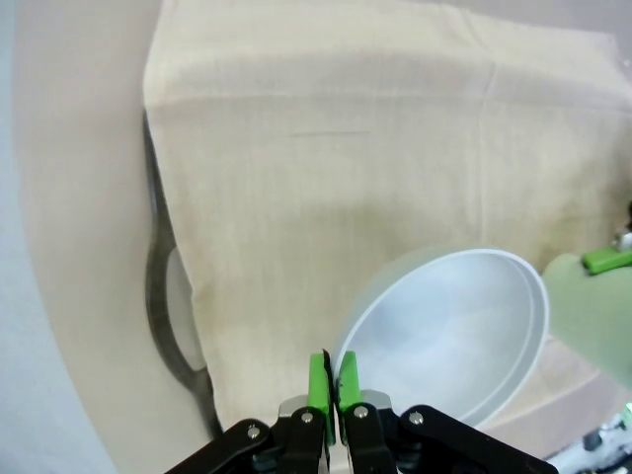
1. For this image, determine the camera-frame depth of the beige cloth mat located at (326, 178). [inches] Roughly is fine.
~8 in
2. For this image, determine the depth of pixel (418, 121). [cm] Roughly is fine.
~22 cm
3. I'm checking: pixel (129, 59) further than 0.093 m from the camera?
yes
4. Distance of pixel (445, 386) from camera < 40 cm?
yes
